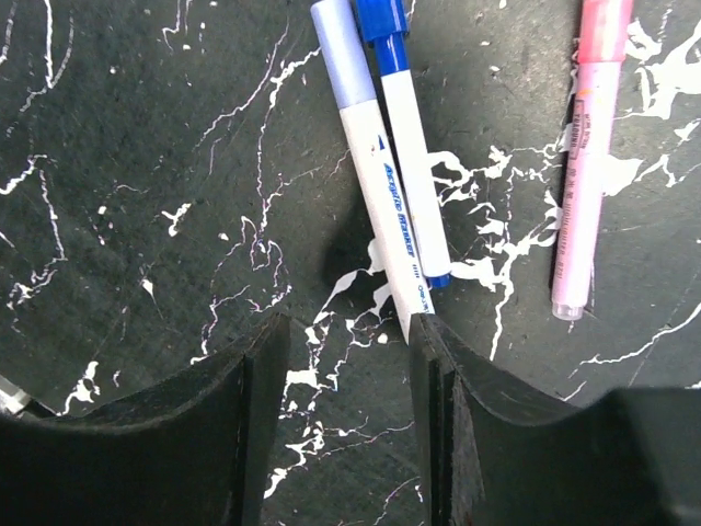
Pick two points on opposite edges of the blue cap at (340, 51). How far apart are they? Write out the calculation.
Real span ≈ 1.2 cm
Endpoints: (323, 57), (361, 46)
Span in the image = √((361 - 323)² + (57 - 46)²) = 40 px
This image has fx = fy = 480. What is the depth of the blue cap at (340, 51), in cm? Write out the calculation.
Distance = focal length · real span / span in the image = 480 · 1.2 / 40 = 14.4 cm
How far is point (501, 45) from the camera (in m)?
0.141
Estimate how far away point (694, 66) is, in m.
0.135
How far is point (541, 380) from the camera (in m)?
0.181
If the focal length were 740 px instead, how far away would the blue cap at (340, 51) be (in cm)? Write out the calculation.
Distance = focal length · real span / span in the image = 740 · 1.2 / 40 = 22.2 cm
